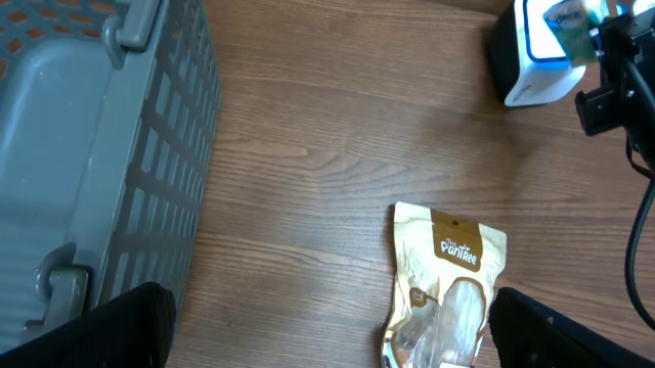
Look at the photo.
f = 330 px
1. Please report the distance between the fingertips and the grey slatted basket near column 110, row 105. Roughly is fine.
about 14 centimetres
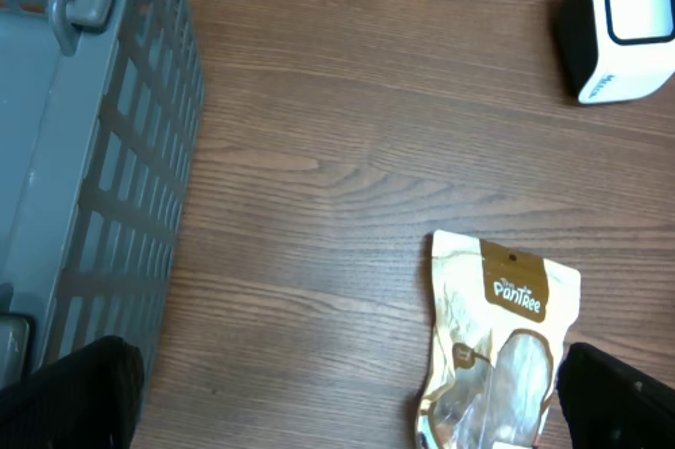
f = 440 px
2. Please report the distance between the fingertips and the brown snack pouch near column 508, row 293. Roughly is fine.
about 31 centimetres
